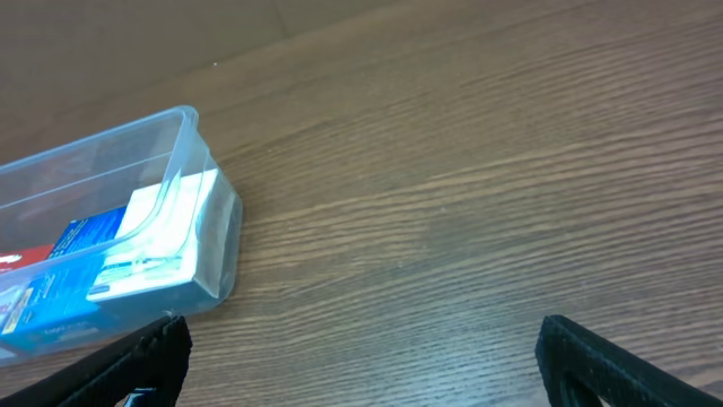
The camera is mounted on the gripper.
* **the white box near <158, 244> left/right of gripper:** left
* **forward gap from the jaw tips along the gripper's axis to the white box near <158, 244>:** 15.5 centimeters
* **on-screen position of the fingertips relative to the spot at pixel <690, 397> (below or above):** above
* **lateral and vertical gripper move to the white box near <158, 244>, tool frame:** left: 14.6 centimeters, down: 6.7 centimeters
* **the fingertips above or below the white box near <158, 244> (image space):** below
